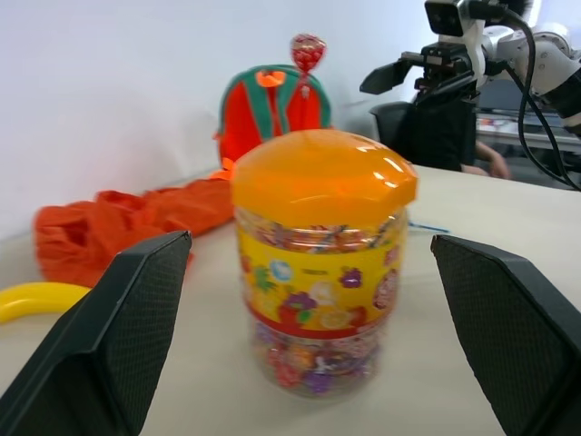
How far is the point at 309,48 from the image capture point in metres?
0.257

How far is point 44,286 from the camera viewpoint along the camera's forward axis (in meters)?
0.376

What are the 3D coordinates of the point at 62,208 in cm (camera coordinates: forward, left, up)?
(49.2, 31.7, 1.5)

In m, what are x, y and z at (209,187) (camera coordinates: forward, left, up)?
(0.632, 0.142, 0.056)

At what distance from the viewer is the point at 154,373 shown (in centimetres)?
7.5

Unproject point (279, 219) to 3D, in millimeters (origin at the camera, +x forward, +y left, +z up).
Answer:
(217, 7, 0)

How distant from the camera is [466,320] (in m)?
0.086

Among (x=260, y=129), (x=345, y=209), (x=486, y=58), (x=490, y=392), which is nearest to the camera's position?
(x=490, y=392)

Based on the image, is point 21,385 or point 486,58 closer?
point 21,385

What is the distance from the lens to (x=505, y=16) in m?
0.346

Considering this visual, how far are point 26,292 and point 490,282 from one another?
0.438 meters

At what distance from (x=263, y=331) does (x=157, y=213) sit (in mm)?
320

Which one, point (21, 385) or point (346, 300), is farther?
point (346, 300)

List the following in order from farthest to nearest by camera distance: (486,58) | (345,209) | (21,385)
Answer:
(486,58), (345,209), (21,385)

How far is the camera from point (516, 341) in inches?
2.65

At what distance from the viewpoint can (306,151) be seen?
8.92 inches

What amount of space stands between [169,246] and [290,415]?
239 millimetres

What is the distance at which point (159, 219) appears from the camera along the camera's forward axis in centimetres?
52.1

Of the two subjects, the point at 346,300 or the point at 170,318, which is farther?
the point at 346,300

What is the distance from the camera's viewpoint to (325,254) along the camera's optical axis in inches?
8.62

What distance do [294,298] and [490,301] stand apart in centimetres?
16.9

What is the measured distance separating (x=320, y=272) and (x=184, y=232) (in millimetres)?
136
